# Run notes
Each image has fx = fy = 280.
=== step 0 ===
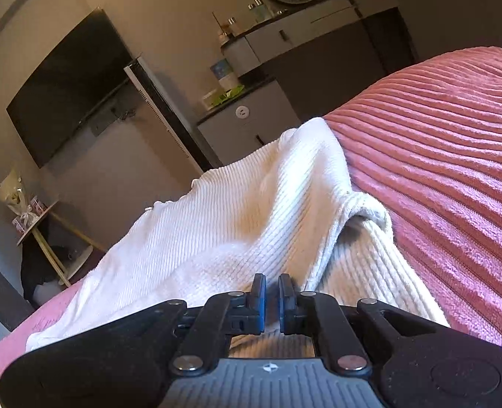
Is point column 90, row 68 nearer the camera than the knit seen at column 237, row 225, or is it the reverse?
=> the knit seen at column 237, row 225
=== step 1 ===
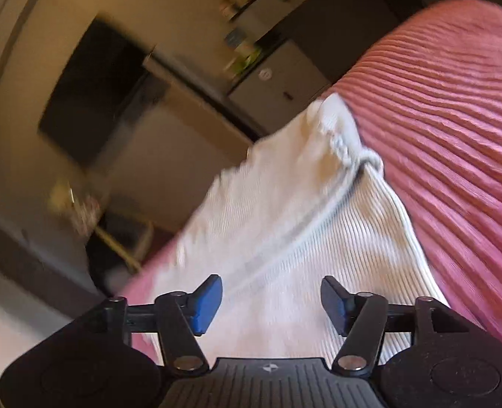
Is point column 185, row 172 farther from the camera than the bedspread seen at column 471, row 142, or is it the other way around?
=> point column 185, row 172
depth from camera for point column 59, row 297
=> roughly 9.0 feet
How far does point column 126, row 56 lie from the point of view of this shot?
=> roughly 4.7 feet
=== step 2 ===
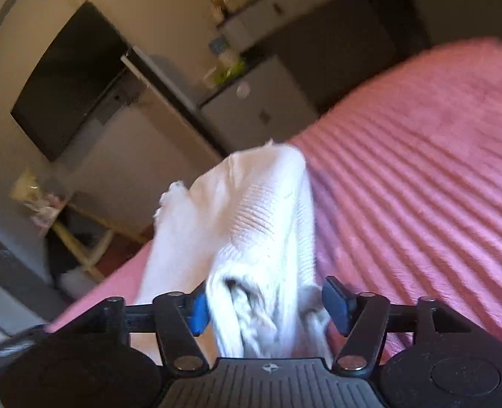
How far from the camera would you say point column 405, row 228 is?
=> roughly 0.5 feet
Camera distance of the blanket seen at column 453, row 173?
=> roughly 0.5 feet
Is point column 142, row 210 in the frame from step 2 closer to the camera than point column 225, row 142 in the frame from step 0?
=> no
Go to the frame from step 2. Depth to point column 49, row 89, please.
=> roughly 4.4 feet
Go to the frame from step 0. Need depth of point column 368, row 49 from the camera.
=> roughly 4.6 feet
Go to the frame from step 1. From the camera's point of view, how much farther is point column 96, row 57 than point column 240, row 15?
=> roughly 1.1 feet
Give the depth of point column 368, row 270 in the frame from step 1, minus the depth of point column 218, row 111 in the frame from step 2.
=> -3.3 feet
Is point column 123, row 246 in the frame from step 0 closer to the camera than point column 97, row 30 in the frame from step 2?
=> yes
